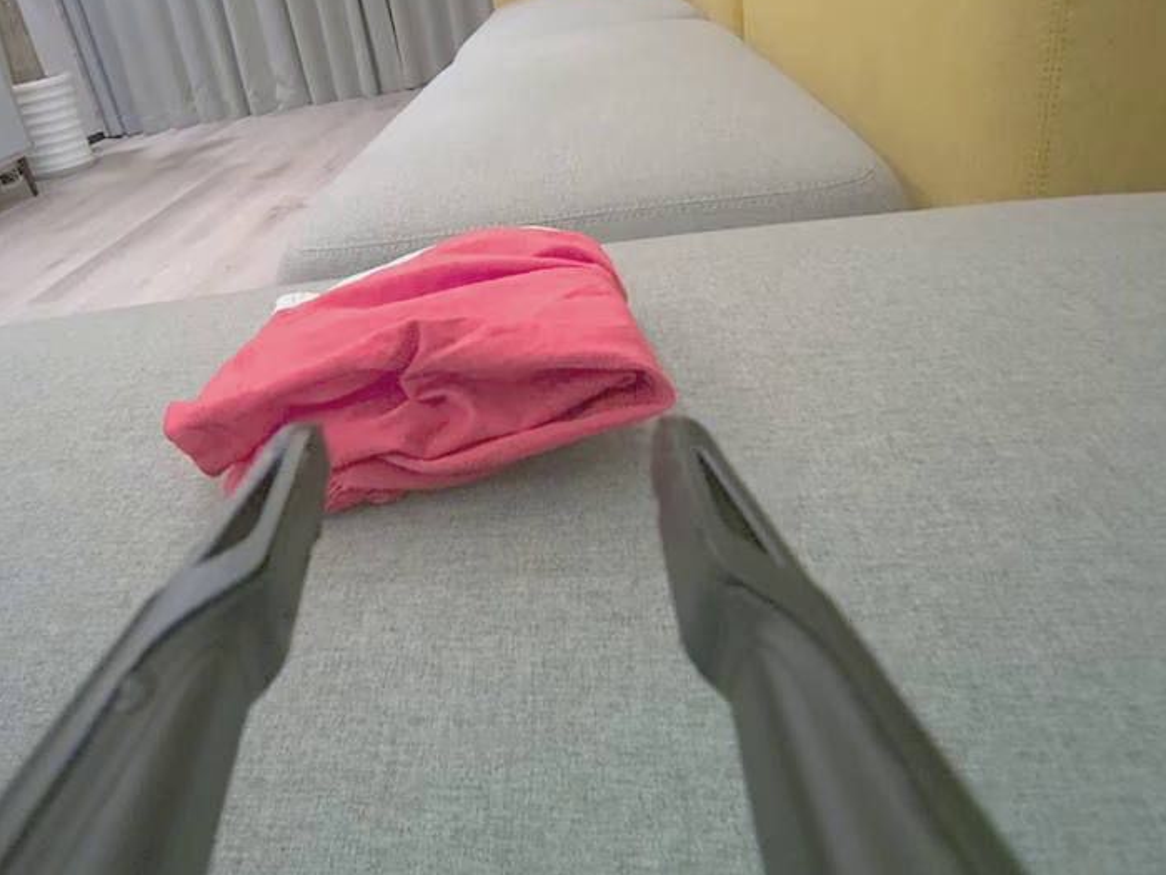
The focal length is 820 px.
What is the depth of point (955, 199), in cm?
66.2
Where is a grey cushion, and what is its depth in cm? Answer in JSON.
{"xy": [1123, 429], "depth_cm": 25.8}
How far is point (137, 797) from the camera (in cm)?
6.4
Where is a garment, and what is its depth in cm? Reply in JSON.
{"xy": [465, 359], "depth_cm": 24.6}
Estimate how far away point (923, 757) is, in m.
0.068
